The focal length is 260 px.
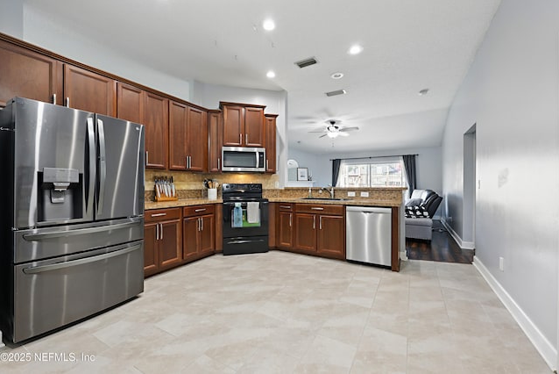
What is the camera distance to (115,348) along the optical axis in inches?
67.5

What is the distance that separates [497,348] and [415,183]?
8.92 meters

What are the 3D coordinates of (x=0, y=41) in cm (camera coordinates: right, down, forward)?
(-223, -116, 209)

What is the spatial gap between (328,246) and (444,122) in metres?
5.41

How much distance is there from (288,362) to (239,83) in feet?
13.5

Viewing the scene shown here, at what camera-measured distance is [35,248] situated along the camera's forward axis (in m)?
1.81

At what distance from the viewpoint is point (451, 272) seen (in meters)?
3.20

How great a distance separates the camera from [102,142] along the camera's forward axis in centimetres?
212

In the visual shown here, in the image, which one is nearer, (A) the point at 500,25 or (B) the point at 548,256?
(B) the point at 548,256

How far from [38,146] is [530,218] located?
3.56m

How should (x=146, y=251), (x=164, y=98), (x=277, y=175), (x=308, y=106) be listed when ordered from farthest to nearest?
1. (x=308, y=106)
2. (x=277, y=175)
3. (x=164, y=98)
4. (x=146, y=251)

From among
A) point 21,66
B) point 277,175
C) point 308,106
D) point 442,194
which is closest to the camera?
point 21,66

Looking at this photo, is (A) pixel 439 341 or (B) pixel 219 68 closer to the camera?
(A) pixel 439 341

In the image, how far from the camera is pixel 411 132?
25.3 feet

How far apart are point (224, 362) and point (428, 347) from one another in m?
1.31

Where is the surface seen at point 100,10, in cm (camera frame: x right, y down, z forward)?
(-181, -178, 264)

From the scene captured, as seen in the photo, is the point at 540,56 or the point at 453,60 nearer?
the point at 540,56

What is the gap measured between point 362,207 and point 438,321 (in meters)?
1.61

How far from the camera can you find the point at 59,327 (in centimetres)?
195

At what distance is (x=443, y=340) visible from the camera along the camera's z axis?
1.78m

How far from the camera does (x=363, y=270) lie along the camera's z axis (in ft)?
10.7

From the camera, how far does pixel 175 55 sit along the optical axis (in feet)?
11.7

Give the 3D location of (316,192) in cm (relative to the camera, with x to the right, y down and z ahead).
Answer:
(63, 9, 441)
